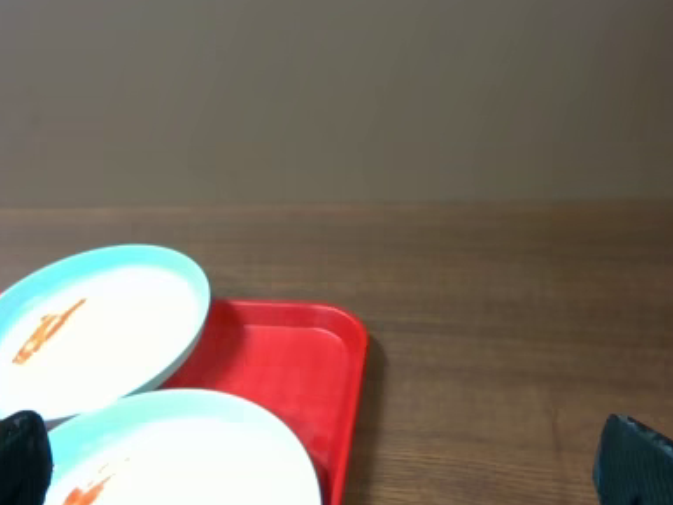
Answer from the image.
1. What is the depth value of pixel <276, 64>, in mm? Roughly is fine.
Around 560mm.
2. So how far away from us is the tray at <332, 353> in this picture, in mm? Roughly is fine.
Around 408mm.
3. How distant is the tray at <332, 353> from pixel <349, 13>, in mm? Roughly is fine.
Around 320mm.
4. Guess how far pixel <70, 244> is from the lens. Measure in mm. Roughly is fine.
Around 601mm.
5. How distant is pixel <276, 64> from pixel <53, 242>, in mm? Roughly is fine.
Around 308mm.
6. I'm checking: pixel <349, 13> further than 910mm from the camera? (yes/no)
No.
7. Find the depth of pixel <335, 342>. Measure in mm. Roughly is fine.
Around 418mm.
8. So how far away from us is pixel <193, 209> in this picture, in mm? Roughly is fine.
Around 652mm.
